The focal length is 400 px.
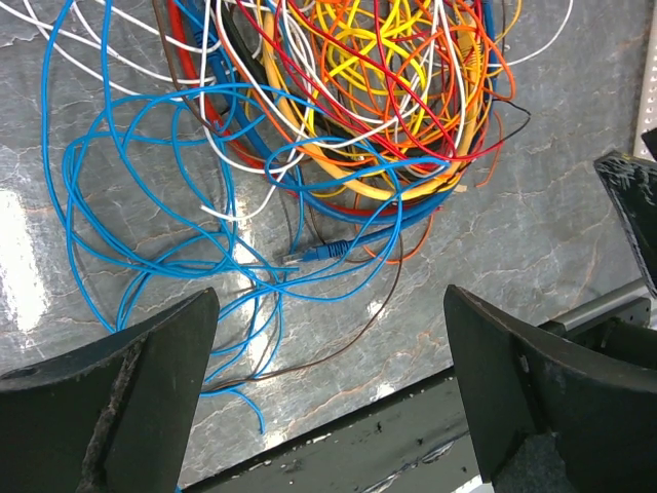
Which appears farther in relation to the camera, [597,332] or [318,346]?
[597,332]

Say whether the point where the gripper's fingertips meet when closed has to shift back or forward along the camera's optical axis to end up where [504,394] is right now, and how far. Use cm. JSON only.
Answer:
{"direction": "back", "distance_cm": 5.2}

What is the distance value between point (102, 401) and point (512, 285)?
37.3cm

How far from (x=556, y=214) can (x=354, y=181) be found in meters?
0.272

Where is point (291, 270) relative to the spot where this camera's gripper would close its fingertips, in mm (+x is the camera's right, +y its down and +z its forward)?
(-25, -5, 97)

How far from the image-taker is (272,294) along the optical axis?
259 mm

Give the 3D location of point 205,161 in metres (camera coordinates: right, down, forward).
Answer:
(-0.073, -0.049, 0.229)

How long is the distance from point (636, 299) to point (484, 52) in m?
0.398

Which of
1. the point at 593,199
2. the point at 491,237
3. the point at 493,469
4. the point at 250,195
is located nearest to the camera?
the point at 493,469

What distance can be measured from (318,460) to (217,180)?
0.697 ft

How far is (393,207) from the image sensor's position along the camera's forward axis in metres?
0.277

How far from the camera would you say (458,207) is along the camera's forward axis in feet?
1.094

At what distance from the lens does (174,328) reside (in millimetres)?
110

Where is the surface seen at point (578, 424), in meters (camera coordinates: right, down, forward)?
(0.042, 0.030, 0.069)

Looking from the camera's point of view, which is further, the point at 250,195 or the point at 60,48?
the point at 250,195

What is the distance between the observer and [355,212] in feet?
0.899

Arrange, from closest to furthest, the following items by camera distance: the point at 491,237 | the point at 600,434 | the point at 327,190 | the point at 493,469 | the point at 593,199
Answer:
the point at 600,434 → the point at 493,469 → the point at 327,190 → the point at 491,237 → the point at 593,199

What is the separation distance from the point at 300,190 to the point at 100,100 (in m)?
0.112

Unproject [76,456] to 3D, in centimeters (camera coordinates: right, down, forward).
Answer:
(-4.4, 3.6, 6.8)

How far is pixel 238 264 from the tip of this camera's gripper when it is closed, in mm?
111

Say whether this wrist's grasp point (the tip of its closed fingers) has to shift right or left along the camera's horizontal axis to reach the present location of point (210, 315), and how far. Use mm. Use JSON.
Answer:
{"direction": "left", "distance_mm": 42}

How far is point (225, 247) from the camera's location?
0.794ft

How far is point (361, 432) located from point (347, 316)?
97 mm

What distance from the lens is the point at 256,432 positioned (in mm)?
267

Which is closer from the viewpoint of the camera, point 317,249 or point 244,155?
point 244,155

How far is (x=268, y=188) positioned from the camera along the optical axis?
24.9cm

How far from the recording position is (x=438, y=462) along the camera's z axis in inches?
13.98
